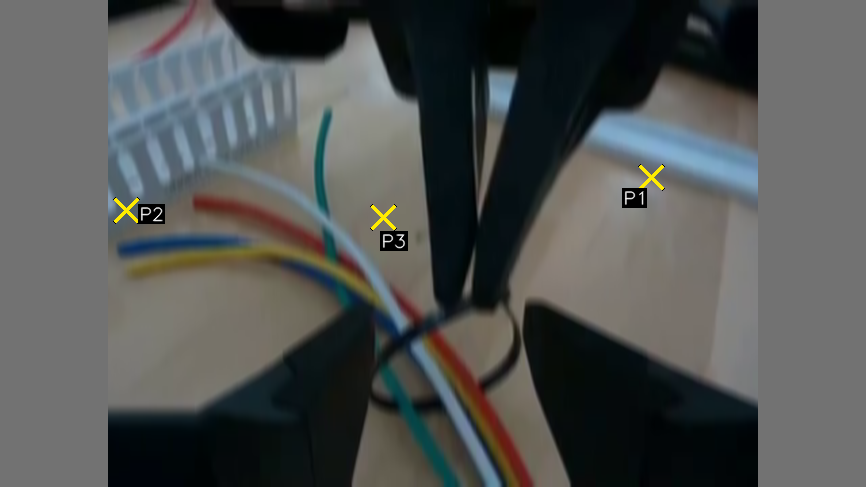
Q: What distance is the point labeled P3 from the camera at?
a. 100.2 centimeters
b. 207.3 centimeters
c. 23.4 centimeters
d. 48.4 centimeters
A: c
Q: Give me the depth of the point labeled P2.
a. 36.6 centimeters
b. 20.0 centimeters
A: b
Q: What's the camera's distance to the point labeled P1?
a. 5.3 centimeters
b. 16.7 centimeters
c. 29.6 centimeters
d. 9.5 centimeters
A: c
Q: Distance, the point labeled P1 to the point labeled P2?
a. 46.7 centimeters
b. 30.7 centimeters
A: b
